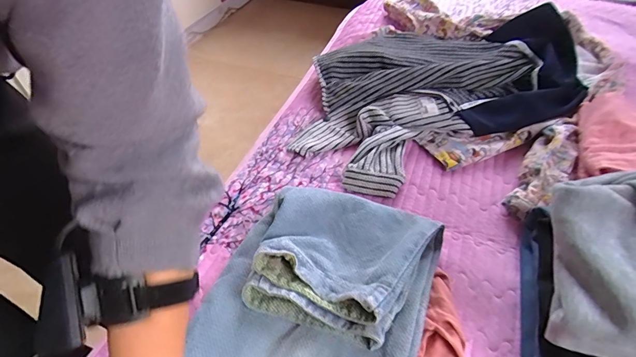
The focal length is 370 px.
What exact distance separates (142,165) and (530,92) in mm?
584

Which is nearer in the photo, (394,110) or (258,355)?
(258,355)

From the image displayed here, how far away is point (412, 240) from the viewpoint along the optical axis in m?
0.43

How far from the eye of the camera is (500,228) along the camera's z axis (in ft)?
1.69

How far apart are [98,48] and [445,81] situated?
548 millimetres

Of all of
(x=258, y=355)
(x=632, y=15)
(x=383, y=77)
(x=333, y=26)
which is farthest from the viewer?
(x=333, y=26)

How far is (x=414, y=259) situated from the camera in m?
0.42

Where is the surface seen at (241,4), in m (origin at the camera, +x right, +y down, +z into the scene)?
(-0.409, -0.931, 1.999)

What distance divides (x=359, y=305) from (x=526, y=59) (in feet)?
1.69

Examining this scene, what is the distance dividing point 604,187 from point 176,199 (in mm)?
388

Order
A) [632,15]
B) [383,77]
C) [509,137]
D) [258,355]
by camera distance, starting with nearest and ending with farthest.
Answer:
[258,355], [509,137], [383,77], [632,15]

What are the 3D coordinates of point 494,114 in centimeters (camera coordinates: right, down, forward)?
(28.0, -10.1, 59.0)

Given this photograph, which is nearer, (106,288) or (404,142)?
(106,288)

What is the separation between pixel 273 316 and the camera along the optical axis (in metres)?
0.41

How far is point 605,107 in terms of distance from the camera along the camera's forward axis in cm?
55.2

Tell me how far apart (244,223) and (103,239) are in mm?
268

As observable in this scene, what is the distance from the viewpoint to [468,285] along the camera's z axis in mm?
457

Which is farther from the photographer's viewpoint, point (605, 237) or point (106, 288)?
point (605, 237)

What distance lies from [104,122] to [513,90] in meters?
0.63

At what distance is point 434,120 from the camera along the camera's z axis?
60.1 cm

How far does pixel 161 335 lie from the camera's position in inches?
10.73

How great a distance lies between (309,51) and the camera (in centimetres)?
163.6

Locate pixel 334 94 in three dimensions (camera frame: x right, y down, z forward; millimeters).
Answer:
(29, -148, 655)
